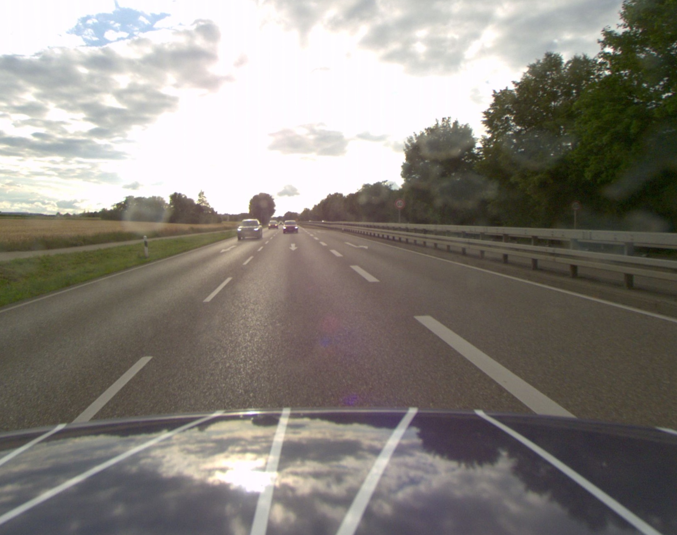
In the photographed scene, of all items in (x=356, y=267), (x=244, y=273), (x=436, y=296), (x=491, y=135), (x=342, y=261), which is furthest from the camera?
(x=491, y=135)

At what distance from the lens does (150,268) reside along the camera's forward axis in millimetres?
12799

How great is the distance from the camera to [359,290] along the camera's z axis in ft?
28.7

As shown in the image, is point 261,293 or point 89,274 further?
point 89,274

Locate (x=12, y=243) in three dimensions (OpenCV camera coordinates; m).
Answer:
(-17.93, -1.24, 18.24)

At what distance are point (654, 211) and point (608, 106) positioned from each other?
277 inches

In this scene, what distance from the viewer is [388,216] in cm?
7258

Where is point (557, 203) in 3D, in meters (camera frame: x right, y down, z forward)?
(15.76, -4.90, 29.74)

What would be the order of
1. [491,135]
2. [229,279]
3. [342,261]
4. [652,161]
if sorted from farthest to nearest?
1. [491,135]
2. [652,161]
3. [342,261]
4. [229,279]

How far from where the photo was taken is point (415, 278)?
1036cm

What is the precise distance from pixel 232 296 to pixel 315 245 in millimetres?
14568

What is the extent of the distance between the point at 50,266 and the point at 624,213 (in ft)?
94.6

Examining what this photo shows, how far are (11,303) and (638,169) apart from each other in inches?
940

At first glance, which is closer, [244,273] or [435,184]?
[244,273]

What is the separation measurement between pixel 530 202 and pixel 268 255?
23401 millimetres

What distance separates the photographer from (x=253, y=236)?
29.9m

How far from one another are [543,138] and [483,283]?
21007mm

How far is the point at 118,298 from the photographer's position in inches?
313

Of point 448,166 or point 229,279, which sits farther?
point 448,166

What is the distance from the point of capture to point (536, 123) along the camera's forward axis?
94.7ft

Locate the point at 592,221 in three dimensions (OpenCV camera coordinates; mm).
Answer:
(15080, -2978, 25017)

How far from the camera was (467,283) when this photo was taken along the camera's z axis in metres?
9.67

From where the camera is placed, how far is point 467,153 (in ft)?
134
